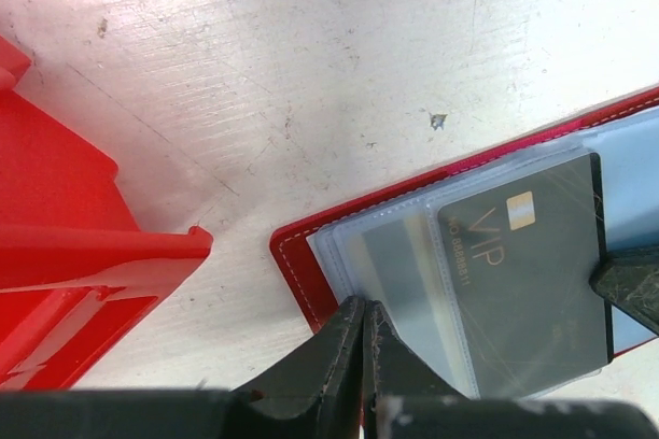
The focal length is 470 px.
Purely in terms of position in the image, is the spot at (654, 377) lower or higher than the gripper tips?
Lower
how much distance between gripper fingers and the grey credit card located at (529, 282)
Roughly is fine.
About 6 cm
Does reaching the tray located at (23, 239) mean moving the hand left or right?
Left
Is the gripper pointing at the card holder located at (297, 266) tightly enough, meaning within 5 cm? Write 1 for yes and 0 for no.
1
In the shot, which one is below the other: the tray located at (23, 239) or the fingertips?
The fingertips
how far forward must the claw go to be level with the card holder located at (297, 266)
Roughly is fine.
About 1 cm
